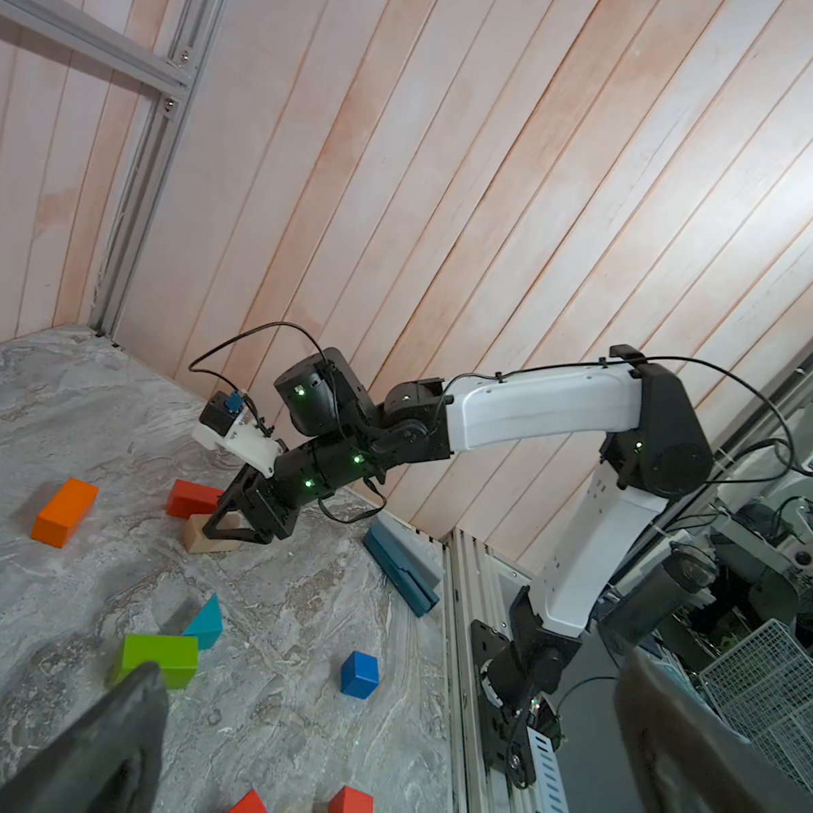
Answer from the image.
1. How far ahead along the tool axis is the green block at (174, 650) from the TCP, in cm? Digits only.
20.1
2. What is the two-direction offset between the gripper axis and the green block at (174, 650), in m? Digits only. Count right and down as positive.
-0.185, 0.257
